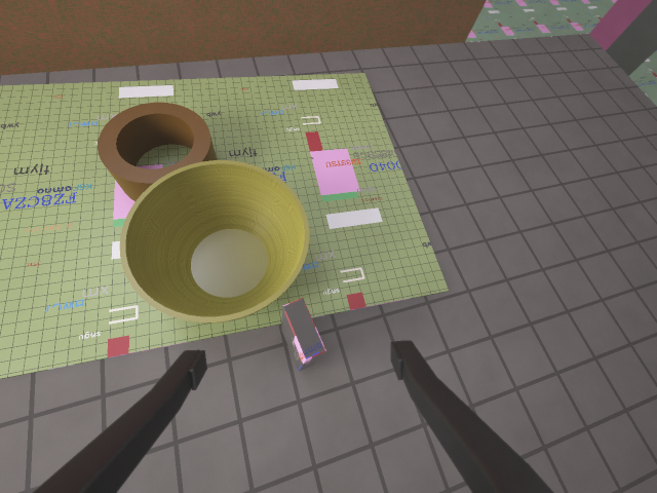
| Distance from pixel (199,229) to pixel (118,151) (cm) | 11.3 |
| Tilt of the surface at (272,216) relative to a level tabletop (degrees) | 59 |
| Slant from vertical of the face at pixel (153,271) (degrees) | 27 |
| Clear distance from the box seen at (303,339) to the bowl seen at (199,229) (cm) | 1.2 |
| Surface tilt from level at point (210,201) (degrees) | 59 |
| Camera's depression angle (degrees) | 64 |
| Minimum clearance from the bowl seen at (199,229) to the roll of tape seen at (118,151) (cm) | 1.3 |
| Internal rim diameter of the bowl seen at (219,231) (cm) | 14.9 |
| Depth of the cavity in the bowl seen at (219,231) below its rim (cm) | 6.7 |
